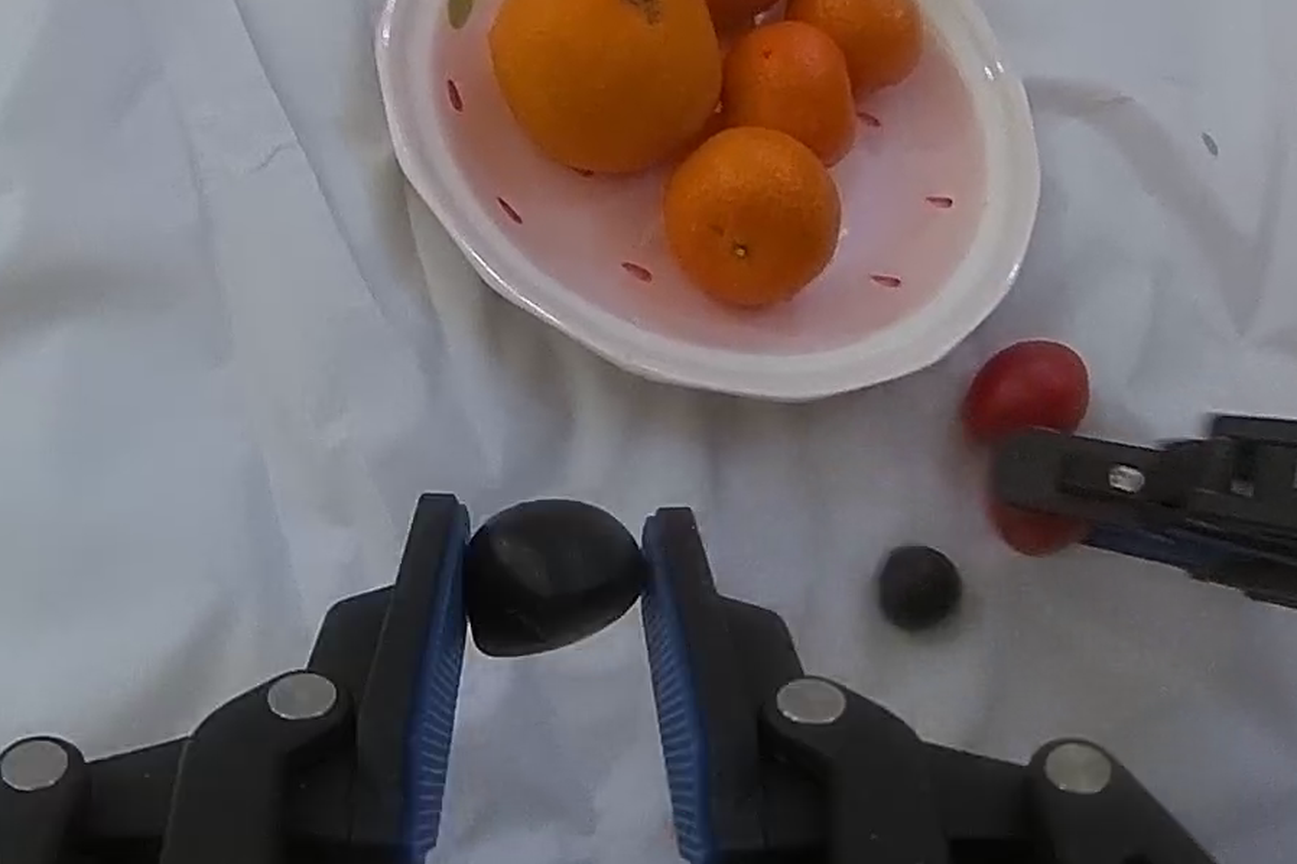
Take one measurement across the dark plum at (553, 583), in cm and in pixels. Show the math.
True size ~ 2.0 cm
Endpoints: (534, 500), (568, 645)
Size in the image = sqrt((568 - 534)**2 + (645 - 500)**2) = 149 px
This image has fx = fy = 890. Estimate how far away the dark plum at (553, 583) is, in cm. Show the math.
Distance = focal length * true size / size in the image = 890 * 2.0 / 149 = 11.9 cm
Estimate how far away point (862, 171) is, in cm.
26.2
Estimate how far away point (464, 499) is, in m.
0.20
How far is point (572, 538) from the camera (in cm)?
11.2
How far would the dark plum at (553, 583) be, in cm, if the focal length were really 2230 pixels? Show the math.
Distance = focal length * true size / size in the image = 2230 * 2.0 / 149 = 29.9 cm
